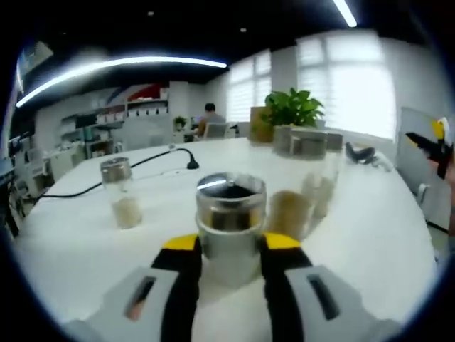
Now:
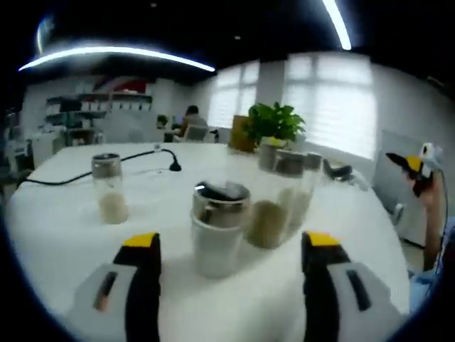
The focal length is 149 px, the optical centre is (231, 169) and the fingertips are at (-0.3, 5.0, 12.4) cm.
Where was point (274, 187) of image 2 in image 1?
[292, 174]
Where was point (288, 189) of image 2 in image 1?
[309, 175]
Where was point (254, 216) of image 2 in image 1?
[273, 210]
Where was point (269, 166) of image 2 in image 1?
[285, 149]
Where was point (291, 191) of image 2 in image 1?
[312, 177]
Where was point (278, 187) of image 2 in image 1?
[297, 173]
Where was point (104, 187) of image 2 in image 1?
[117, 192]
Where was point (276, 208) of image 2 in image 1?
[297, 198]
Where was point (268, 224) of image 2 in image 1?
[289, 217]
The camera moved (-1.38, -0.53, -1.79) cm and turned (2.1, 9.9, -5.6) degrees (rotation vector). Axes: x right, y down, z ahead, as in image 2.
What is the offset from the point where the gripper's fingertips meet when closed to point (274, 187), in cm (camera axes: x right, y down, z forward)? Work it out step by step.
Match in image 1: (292, 174)
Lens distortion: too large to triangulate
Depth by eye ≈ 14.6 cm
Right of the camera ≈ 4.3 cm
Down from the camera ≈ 1.9 cm
From the fingertips = (right, down, depth) − fingertips = (4.3, 1.9, 14.6) − (-0.3, 5.0, 12.4) = (4.6, -3.1, 2.2) cm
Between the fingers? no
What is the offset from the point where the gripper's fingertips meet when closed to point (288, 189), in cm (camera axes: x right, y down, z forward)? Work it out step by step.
Match in image 1: (309, 175)
Lens distortion: too large to triangulate
Depth by eye ≈ 14.5 cm
Right of the camera ≈ 5.9 cm
Down from the camera ≈ 2.1 cm
From the fingertips = (right, down, depth) − fingertips = (5.9, 2.1, 14.5) − (-0.3, 5.0, 12.4) = (6.2, -2.9, 2.1) cm
Between the fingers? no
